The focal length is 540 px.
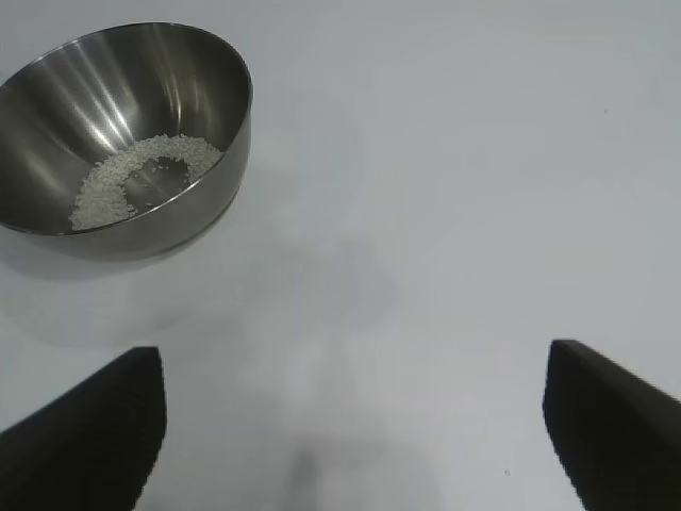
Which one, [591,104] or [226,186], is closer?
[226,186]

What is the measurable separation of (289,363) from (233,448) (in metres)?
0.062

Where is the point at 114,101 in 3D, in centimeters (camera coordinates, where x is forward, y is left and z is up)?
(46.8, 19.5, 12.1)

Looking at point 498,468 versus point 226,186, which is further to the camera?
point 226,186

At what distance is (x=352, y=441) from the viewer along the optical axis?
32.7 cm

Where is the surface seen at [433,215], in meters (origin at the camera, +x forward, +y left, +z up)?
(0.430, -0.071, 0.022)

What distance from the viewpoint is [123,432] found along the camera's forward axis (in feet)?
0.336

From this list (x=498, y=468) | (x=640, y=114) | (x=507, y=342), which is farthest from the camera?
(x=640, y=114)

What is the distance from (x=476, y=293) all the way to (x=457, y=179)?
0.363 ft

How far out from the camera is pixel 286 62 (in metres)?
0.559

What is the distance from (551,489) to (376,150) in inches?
11.40

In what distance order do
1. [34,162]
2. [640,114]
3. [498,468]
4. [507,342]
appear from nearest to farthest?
[498,468] < [507,342] < [34,162] < [640,114]

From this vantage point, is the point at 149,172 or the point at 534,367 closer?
the point at 534,367

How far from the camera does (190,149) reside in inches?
18.63

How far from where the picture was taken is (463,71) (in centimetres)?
53.7

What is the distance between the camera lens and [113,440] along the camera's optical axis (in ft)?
0.323

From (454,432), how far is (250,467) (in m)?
0.122

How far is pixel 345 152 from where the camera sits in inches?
18.78

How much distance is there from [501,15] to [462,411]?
446 mm

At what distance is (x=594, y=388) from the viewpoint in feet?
0.330

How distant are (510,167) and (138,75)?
324mm

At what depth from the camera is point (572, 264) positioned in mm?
397

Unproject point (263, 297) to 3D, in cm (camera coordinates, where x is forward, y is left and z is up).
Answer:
(39.0, 5.8, -3.8)
